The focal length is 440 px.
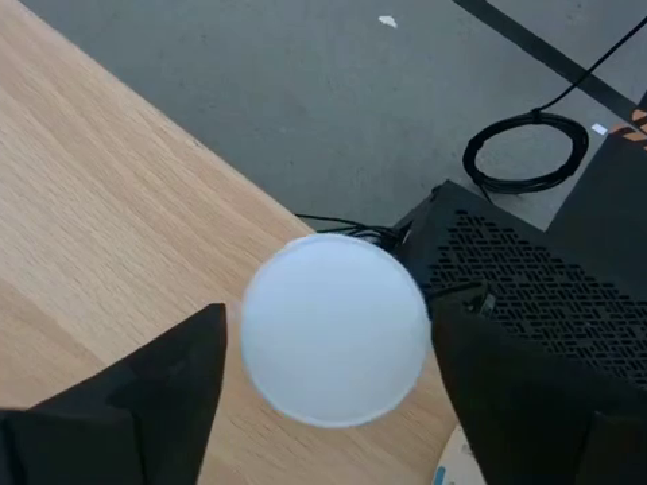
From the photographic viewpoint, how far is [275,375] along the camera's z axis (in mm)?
99

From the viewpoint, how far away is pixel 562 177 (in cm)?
118.0

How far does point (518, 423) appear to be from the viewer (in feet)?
0.248

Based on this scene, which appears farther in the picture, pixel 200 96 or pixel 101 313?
pixel 200 96

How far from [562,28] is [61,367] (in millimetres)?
1698

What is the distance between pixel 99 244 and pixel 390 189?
1.116 metres

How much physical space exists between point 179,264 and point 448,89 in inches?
52.50

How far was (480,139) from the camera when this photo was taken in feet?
3.699

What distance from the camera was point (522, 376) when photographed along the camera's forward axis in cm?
7.4

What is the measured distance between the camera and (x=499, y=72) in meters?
1.375

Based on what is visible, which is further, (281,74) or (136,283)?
(281,74)

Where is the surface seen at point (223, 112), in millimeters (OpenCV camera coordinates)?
(-284, -367, 1213)

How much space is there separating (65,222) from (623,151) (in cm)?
155.0

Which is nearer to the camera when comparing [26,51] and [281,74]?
[26,51]

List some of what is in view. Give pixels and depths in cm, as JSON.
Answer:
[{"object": "white-capped orange bottle", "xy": [334, 330], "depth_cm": 10.1}]

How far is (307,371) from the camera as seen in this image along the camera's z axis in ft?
0.325

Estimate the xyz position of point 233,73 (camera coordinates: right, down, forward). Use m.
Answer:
(-0.260, -0.489, 1.244)

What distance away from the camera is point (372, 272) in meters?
0.105
